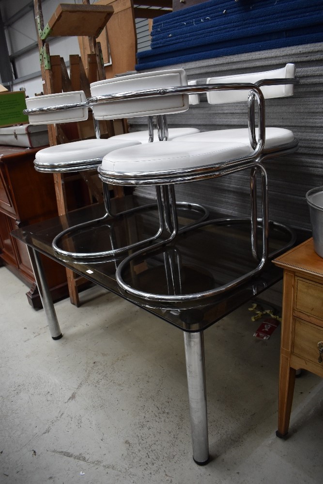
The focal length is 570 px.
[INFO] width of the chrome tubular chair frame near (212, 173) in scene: 0.58 metres.
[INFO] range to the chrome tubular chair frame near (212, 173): 1.37 metres.
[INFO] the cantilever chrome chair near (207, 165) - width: 0.60 metres.
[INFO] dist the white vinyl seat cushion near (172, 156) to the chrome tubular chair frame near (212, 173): 0.10 metres.
